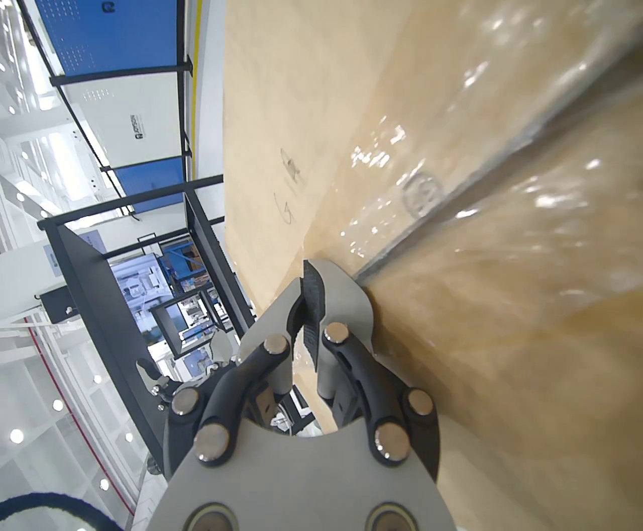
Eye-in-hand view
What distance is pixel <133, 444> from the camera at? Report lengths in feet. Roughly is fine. Somewhere near 14 feet.
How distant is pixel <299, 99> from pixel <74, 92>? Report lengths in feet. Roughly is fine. Around 8 feet, point to point.
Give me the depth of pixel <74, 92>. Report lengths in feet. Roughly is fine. The camera is 5 feet from pixel <74, 92>.
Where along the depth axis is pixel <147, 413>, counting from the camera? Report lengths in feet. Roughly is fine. The camera is 2 feet from pixel <147, 413>.
